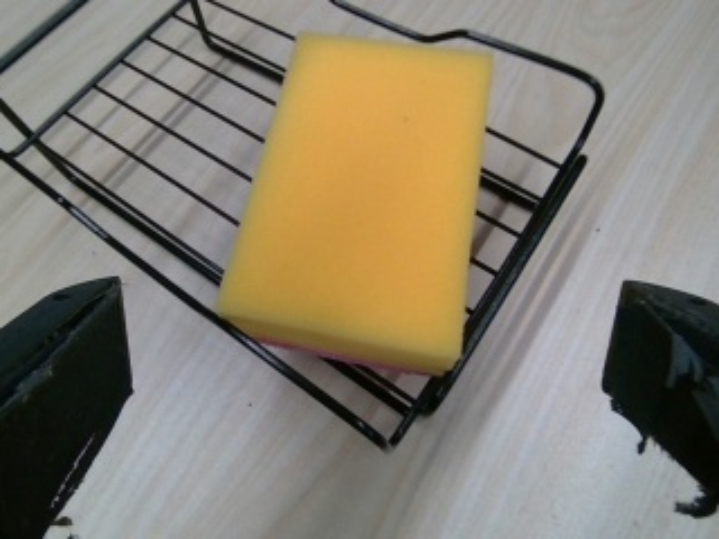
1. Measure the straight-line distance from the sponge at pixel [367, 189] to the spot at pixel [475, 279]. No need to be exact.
about 8 cm
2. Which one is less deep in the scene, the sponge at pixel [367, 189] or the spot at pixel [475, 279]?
the sponge at pixel [367, 189]
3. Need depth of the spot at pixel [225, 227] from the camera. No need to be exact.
about 22 cm
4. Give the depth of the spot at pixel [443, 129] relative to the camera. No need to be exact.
about 16 cm
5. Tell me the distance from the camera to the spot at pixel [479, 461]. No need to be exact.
about 18 cm
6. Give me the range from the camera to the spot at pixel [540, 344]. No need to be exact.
about 20 cm
